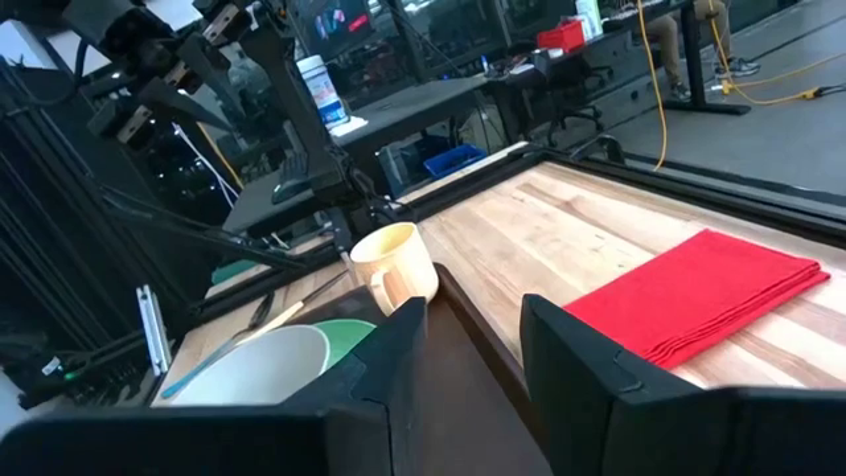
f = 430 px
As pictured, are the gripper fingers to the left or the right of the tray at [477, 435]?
left
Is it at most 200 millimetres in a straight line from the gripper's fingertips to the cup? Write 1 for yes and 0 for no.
0
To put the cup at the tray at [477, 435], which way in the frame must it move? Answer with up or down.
down
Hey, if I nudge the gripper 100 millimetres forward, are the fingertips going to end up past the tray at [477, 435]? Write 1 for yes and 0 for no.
0
